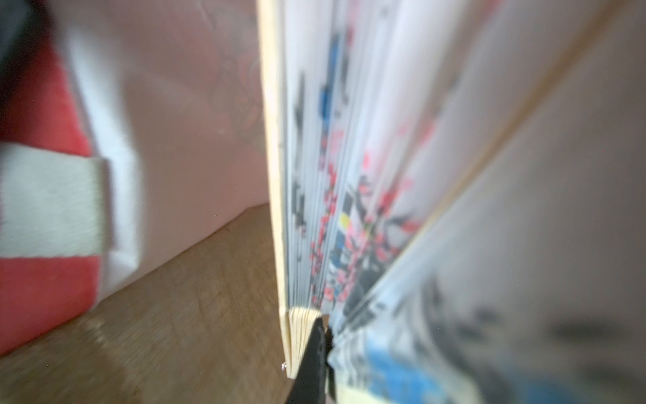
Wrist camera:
How much deeper does the spot at [288, 270] sit in the image than the spot at [305, 371]? (Unit: inches) Return JSON.
Answer: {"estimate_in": 1}
How much deeper does the spot at [323, 314] sit in the image than the spot at [367, 364]? (Unit: inches) Return JSON.
Answer: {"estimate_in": 1}
So how far away from us is the spot at [315, 339] in this picture? (Unit: inches) Return JSON.
Answer: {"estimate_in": 3}
how far between the spot at [327, 328] and the spot at [367, 364]
(Unit: inches) Return JSON.
Answer: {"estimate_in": 1}
Of the spot at [299, 378] and the spot at [327, 328], is the latter farther from the camera? Return JSON.
Answer: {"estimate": true}
